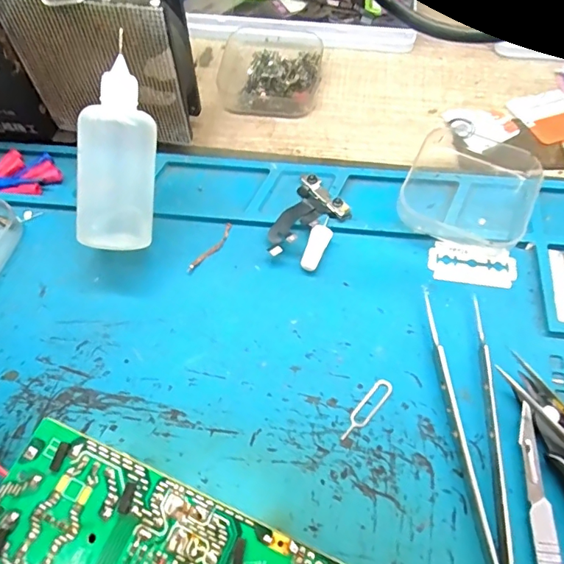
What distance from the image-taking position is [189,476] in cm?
20.0

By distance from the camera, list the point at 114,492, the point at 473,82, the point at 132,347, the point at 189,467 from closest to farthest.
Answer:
the point at 114,492 → the point at 189,467 → the point at 132,347 → the point at 473,82

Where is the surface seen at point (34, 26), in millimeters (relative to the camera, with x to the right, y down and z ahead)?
(-114, -118, 219)

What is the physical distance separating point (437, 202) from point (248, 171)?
105 mm

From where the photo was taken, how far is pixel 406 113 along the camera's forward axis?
295 mm

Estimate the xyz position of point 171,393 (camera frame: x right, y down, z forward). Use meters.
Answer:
(-0.050, 0.051, 0.216)

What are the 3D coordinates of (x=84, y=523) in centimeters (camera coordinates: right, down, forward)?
(-7.2, 8.8, 17.2)

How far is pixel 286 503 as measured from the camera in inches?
7.65

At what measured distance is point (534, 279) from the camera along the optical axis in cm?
23.5

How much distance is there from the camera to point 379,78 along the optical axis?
30.9cm

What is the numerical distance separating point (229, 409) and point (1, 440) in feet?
0.327

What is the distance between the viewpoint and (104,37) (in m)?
0.217

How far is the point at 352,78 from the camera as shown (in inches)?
12.14

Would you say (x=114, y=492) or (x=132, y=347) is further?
(x=132, y=347)

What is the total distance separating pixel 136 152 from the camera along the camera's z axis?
0.220 meters

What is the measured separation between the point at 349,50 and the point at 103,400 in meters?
0.264

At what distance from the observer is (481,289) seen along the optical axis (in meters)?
0.235

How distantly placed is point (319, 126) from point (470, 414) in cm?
18.4

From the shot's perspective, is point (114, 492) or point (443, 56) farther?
point (443, 56)

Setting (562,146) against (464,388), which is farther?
(562,146)

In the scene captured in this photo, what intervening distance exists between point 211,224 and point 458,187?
5.27 inches

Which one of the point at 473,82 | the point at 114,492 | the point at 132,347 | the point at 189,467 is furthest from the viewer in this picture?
the point at 473,82
